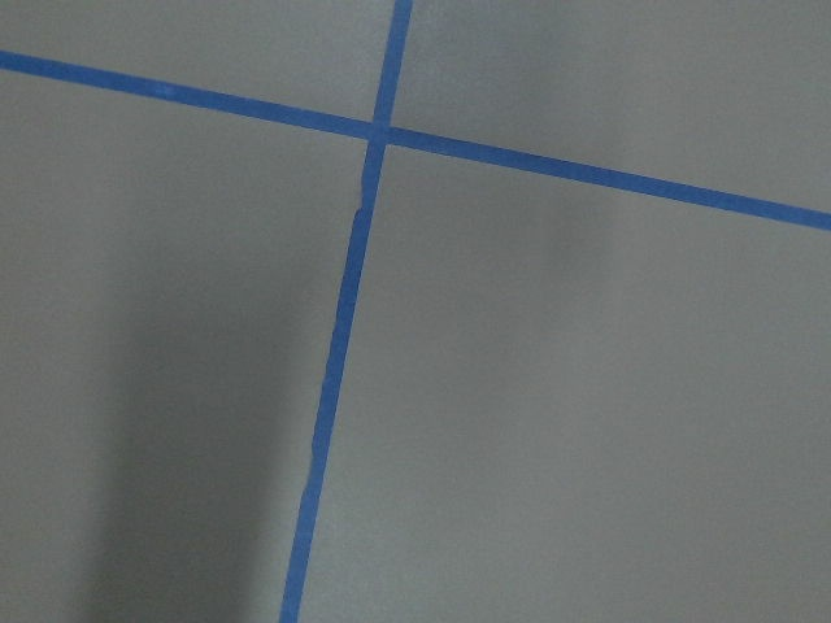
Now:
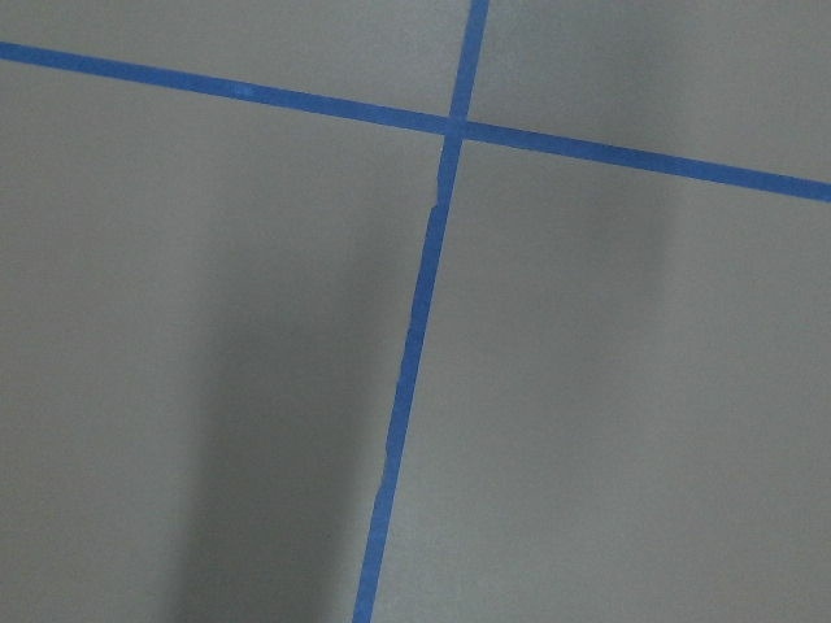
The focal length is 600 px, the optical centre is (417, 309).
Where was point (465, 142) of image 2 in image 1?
[389, 146]
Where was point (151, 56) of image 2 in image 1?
[65, 52]
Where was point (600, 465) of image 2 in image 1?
[519, 458]
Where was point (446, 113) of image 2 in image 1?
[369, 118]
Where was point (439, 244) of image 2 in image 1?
[363, 246]
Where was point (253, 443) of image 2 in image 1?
[176, 446]
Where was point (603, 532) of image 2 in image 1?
[521, 522]
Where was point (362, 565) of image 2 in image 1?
[289, 564]
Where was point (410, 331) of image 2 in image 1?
[336, 332]
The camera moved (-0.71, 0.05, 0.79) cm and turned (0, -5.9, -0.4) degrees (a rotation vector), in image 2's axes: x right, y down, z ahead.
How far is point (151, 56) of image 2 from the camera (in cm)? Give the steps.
Match in image 1: (65, 52)
Lens distortion: small
With the camera's turn undone = (65, 52) rotated by (0, 5.9, 0.4) degrees = (145, 63)
Parallax in y = 63 - 56 = 7 px, too small to triangulate
Depth by eye ≈ 33.7 cm
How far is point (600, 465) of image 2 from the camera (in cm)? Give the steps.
Match in image 1: (519, 458)
Lens distortion: small
With the camera's turn undone = (519, 458) rotated by (0, 5.9, 0.4) degrees = (583, 462)
Parallax in x = 583 - 600 = -17 px
Pixels from centre = 583 - 417 = 166 px
Depth = (focal length × move right - pixels from centre × move ahead) / parallax = (600 × (-0.71) - 166 × 0.79) / (-17) = (-426 - 131.14) / (-17) = -557.14 / (-17) = 32.8 cm
